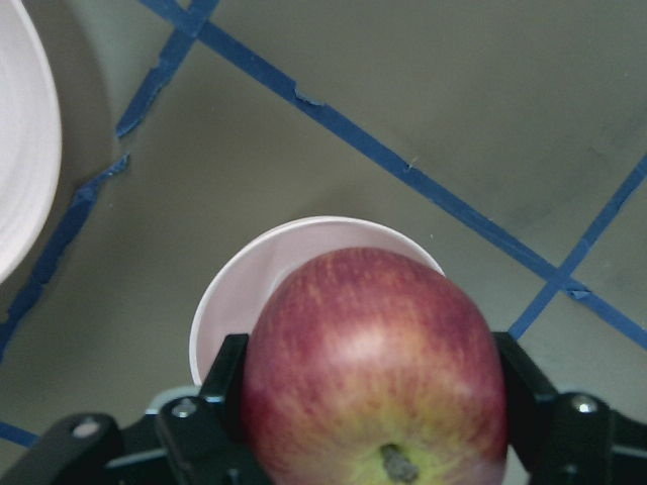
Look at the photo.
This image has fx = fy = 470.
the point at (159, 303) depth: 24.8cm
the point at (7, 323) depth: 23.9cm
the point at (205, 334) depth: 20.0cm
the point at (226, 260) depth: 24.7cm
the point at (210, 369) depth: 12.5cm
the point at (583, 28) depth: 24.0cm
